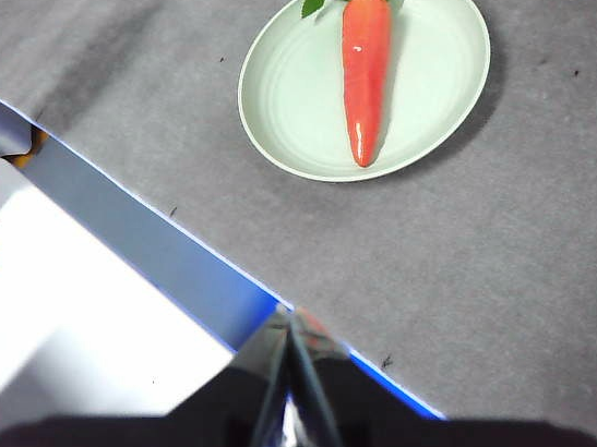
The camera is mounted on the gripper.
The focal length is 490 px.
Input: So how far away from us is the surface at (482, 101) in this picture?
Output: Roughly 37 cm.
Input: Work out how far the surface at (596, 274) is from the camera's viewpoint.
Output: Roughly 31 cm from the viewpoint.
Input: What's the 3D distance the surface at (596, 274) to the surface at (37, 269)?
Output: ~44 cm
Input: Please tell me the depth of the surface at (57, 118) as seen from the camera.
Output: About 51 cm from the camera.
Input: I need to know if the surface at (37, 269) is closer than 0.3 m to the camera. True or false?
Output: false
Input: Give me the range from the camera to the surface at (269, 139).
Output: Looks like 41 cm.
